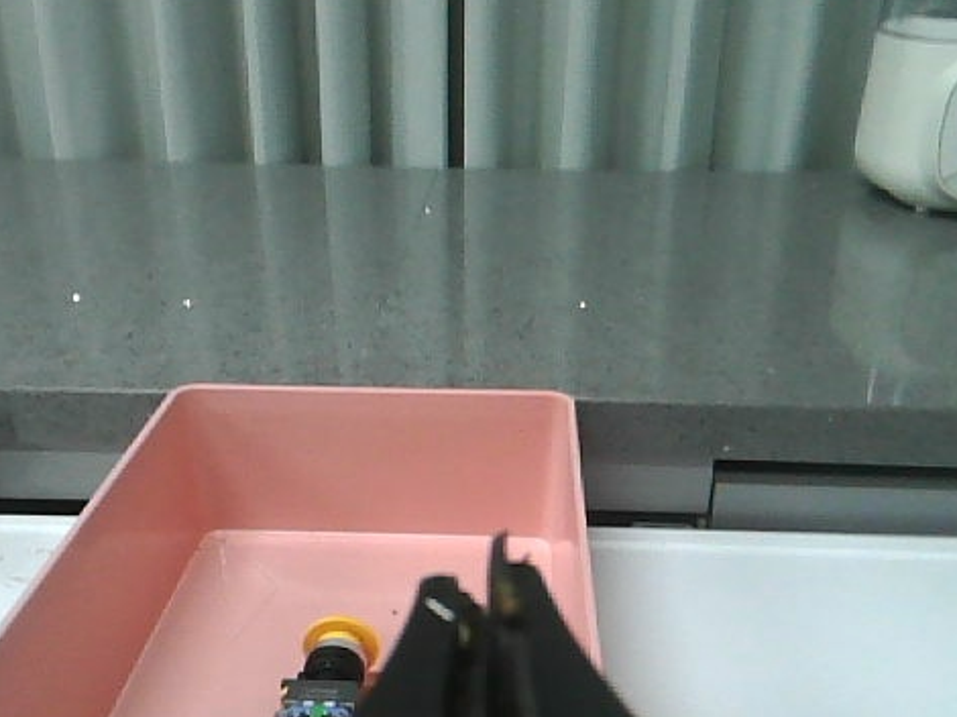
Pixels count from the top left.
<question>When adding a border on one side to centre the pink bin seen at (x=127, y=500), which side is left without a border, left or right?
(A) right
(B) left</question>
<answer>A</answer>
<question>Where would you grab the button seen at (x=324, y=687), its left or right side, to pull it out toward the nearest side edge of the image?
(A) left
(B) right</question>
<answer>A</answer>
